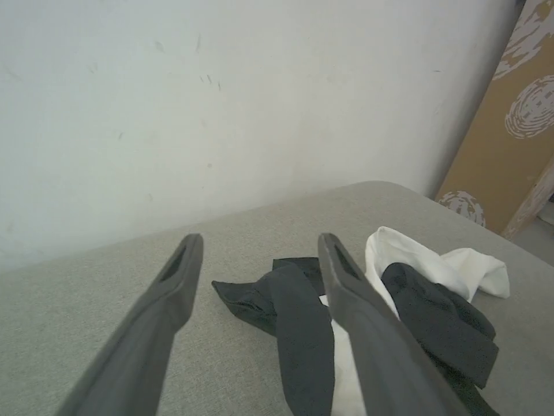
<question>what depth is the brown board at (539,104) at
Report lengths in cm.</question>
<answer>Approx. 79.4 cm.</answer>
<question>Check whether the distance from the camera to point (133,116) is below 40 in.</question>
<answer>Yes.</answer>
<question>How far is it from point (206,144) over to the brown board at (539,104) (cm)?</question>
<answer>Approx. 94.4 cm.</answer>
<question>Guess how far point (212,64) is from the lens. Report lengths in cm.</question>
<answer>Approx. 47.2 cm.</answer>
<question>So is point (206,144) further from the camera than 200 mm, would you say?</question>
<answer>Yes.</answer>
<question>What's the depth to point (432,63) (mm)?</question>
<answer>Approx. 745 mm.</answer>
